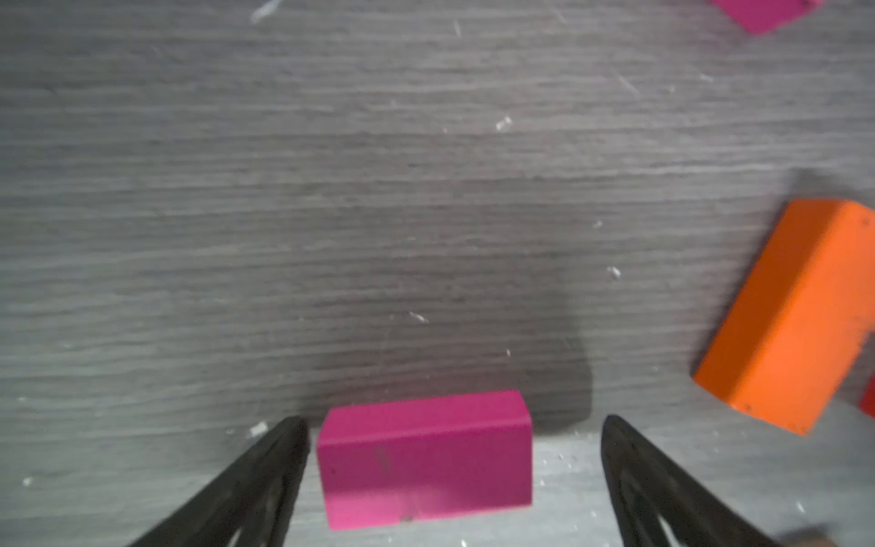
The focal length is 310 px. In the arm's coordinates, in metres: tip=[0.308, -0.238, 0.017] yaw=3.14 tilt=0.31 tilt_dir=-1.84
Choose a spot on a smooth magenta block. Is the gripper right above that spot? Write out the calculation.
Smooth magenta block: at (424, 458)
Spot straight below the gripper: (445, 435)
Offset right in the picture ≈ -0.007 m
Offset up in the picture ≈ 0.003 m
Picture right, in the arm's axes = (cos(yaw), sin(yaw)) = (cos(3.14), sin(3.14)) = (-1.000, 0.002)
Picture up, in the arm's axes = (-sin(yaw), cos(yaw)) = (-0.002, -1.000)
Move = offset right × picture right + offset up × picture up = -0.007 × (-1.000, 0.002) + 0.003 × (-0.002, -1.000) = (0.007, -0.003) m
Goal = tip + move = (0.308, -0.238) + (0.007, -0.003) = (0.315, -0.241) m
Length of the move = √(0.007² + (-0.003)²) = 0.008 m
Lined up (within 0.02 m)? 0.008 < 0.02, so yes
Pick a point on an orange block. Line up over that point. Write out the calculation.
Orange block: at (800, 320)
Spot straight below the gripper: (445, 435)
Offset right in the picture ≈ 0.095 m
Offset up in the picture ≈ 0.037 m
Picture right, in the arm's axes = (cos(yaw), sin(yaw)) = (cos(3.14), sin(3.14)) = (-1.000, 0.002)
Picture up, in the arm's axes = (-sin(yaw), cos(yaw)) = (-0.002, -1.000)
Move = offset right × picture right + offset up × picture up = 0.095 × (-1.000, 0.002) + 0.037 × (-0.002, -1.000) = (-0.095, -0.037) m
Goal = tip + move = (0.308, -0.238) + (-0.095, -0.037) = (0.213, -0.275) m
Length of the move = √((-0.095)² + (-0.037)²) = 0.102 m
Lined up to begin with (within 0.02 m)? 0.102 ≥ 0.02, so no
